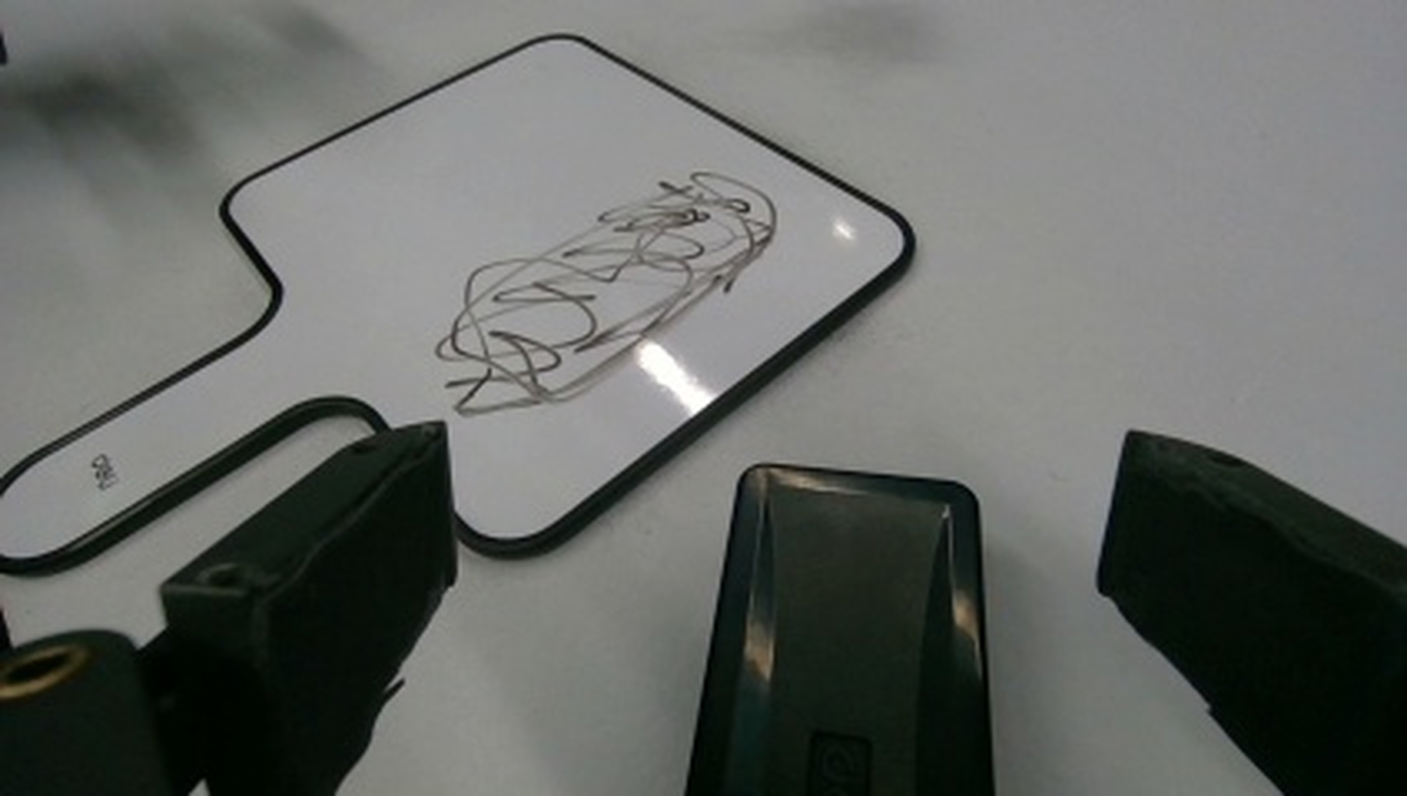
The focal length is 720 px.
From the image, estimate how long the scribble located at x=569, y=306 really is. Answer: 10.8 cm
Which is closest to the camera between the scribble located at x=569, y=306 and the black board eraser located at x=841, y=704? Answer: the black board eraser
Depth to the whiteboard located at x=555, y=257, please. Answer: 22.9 cm
